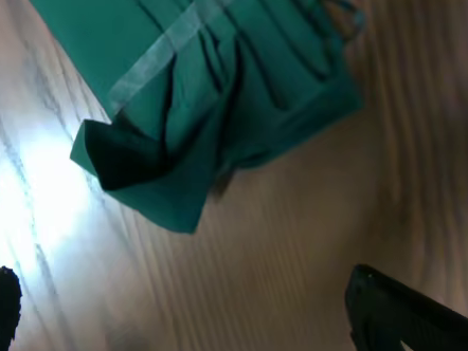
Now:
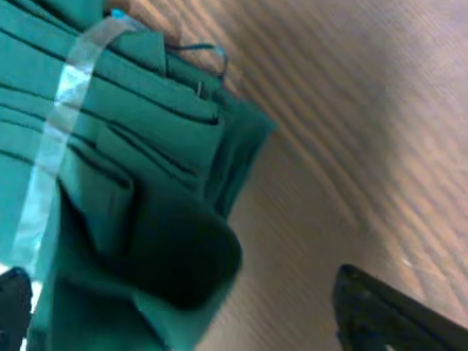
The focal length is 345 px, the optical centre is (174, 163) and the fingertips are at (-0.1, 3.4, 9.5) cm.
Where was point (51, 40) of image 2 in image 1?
out of view
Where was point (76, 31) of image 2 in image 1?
out of view
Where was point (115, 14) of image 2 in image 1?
out of view
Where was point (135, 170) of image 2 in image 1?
[234, 83]
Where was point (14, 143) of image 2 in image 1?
[157, 7]
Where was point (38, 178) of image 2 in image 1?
[160, 45]
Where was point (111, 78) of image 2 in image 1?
out of view
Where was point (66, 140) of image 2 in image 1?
[199, 27]
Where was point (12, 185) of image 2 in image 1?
[138, 40]
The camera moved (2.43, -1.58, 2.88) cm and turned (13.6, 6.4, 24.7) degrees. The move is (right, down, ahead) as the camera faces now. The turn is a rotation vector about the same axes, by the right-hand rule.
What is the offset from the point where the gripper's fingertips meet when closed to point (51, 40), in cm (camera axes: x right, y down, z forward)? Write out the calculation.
Same point in image 1: out of view, so can't triangulate
Depth by eye ≈ 15.9 cm
Right of the camera = (x - centre x) × depth / focal length = (51 - 174) × 15.9 / 345 = -5.7 cm
Down from the camera = (y - centre y) × depth / focal length = (40 - 163) × 15.9 / 345 = -5.7 cm
From the fingertips = (right, down, depth) - fingertips = (-5.7, -5.7, 15.9) - (-0.1, 3.4, 9.5) = (-5.6, -9.1, 6.4) cm
Would the fingertips close on that exact spot? no
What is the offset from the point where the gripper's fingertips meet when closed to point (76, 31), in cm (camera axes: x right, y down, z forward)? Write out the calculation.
Same point in image 1: out of view, so can't triangulate
Depth by eye ≈ 16.2 cm
Right of the camera = (x - centre x) × depth / focal length = (76 - 174) × 16.2 / 345 = -4.6 cm
Down from the camera = (y - centre y) × depth / focal length = (31 - 163) × 16.2 / 345 = -6.2 cm
From the fingertips = (right, down, depth) - fingertips = (-4.6, -6.2, 16.2) - (-0.1, 3.4, 9.5) = (-4.5, -9.6, 6.7) cm
Would the fingertips close on that exact spot? no
